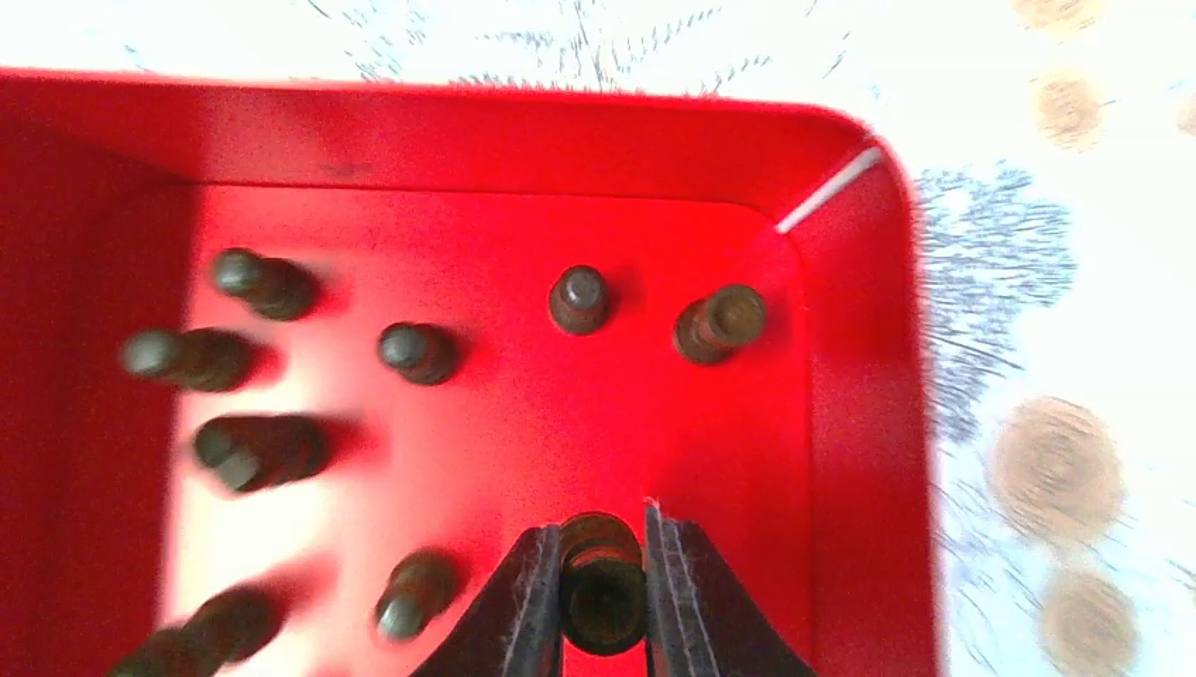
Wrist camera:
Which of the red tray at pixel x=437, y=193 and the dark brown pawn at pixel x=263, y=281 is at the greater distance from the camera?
red tray

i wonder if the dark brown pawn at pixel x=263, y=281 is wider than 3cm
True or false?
false

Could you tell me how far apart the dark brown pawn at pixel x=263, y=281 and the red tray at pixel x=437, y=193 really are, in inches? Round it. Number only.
2

